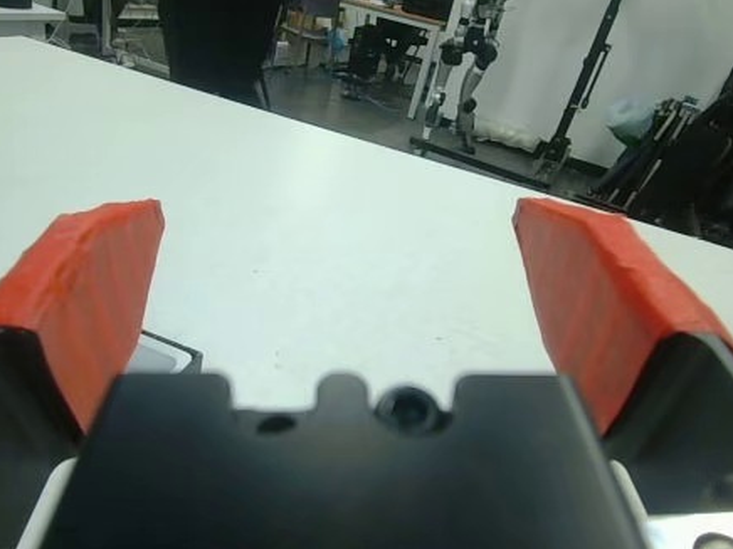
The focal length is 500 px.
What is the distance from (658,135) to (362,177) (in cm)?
225.4

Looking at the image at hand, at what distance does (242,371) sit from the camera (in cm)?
29.0

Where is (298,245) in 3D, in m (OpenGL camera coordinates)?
(-0.058, 0.024, -0.419)

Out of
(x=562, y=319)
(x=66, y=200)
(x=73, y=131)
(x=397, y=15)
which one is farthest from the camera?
(x=397, y=15)

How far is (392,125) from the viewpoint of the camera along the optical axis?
3.006 metres

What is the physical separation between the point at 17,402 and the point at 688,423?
9.8 centimetres

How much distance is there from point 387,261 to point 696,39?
3.030m

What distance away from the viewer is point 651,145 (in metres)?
2.327

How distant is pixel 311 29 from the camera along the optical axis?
3.146m

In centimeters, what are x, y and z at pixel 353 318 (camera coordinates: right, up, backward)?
(-0.9, -3.1, -35.4)

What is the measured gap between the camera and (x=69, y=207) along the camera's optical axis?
1.285 feet

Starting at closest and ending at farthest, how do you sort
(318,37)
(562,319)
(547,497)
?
(547,497) < (562,319) < (318,37)

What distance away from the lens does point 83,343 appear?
0.082m

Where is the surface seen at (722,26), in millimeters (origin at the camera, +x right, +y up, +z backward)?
(1795, 1260, -2589)

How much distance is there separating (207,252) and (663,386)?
0.347m

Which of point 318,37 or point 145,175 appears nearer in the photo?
point 145,175

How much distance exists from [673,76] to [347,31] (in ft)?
6.436

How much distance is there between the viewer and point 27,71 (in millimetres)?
626

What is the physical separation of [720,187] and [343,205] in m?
1.732

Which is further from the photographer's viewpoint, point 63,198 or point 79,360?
point 63,198

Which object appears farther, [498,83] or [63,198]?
[498,83]

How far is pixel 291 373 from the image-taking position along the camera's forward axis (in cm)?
29.8

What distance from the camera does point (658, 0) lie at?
8.649 feet
